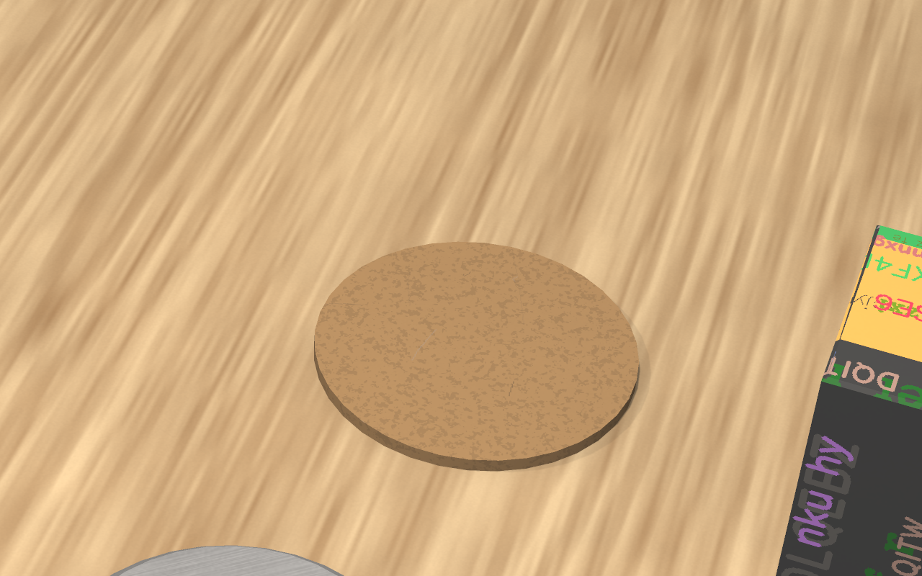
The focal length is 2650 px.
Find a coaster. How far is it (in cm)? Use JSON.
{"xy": [475, 356], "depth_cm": 73.9}
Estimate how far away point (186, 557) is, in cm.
52.8
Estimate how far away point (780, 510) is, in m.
0.71
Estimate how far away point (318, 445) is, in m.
0.71
